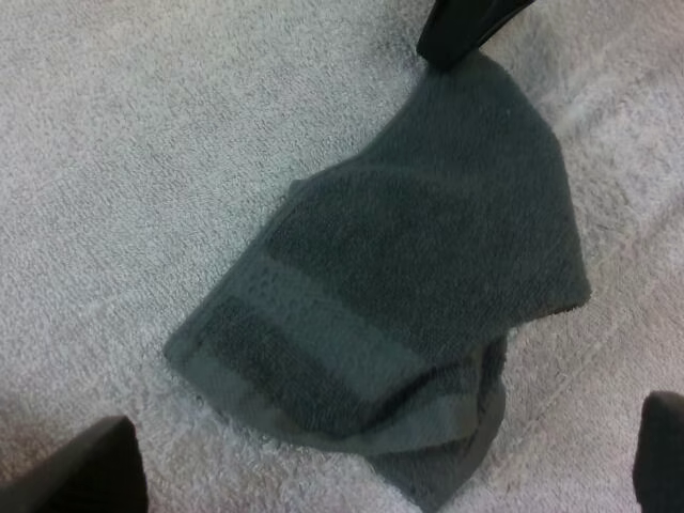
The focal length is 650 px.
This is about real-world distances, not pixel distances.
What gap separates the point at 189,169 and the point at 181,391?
11.0cm

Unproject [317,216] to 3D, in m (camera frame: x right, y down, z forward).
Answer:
(-0.019, -0.026, 0.323)

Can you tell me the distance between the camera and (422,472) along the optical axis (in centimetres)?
30.0

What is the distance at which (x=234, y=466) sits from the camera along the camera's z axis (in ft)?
0.958

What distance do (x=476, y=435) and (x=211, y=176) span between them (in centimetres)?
18.2

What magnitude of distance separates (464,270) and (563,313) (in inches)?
2.41

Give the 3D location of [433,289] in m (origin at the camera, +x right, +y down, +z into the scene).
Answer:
(0.039, 0.010, 0.322)

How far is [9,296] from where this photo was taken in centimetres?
29.6

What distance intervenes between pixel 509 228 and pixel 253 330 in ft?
0.467

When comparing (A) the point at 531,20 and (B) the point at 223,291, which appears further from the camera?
(A) the point at 531,20

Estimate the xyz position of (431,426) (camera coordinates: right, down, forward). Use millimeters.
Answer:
(35, 73, 300)

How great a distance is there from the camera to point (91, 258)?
30.7cm

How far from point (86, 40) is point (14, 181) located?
0.276 ft

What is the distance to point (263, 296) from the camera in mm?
307

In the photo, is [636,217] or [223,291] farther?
[636,217]

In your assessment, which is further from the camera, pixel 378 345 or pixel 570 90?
pixel 570 90

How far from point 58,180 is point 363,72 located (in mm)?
169

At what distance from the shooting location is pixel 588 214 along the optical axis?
0.364 m

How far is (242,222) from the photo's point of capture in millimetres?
325

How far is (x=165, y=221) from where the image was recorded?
12.53 inches

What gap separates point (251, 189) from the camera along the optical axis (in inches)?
13.04
